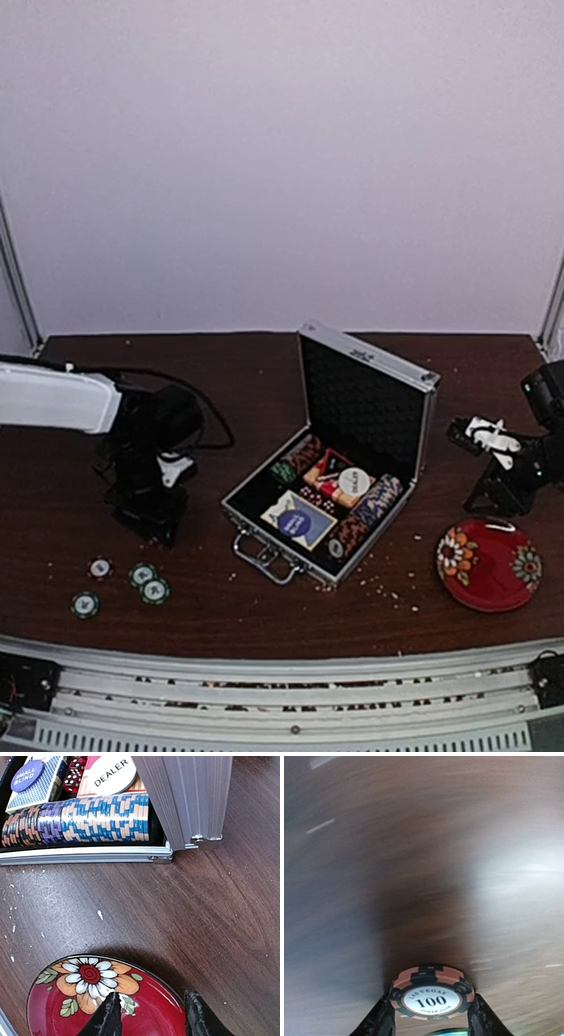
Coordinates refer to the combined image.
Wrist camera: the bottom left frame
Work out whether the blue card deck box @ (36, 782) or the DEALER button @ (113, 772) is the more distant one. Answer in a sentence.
The blue card deck box is the farther one.

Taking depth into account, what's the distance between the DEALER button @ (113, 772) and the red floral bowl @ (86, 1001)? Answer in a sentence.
My estimate is 20.0 cm.

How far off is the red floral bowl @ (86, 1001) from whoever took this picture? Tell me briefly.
Approximately 15.4 cm.

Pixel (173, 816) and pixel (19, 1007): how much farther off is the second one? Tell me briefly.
By about 8.5 cm.

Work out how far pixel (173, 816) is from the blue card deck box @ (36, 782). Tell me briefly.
approx 17.7 cm

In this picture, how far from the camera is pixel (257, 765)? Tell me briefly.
Estimated at 16.4 cm.

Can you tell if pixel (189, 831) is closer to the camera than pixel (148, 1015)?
Yes

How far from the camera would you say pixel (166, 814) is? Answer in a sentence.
It's about 8.3 cm away.

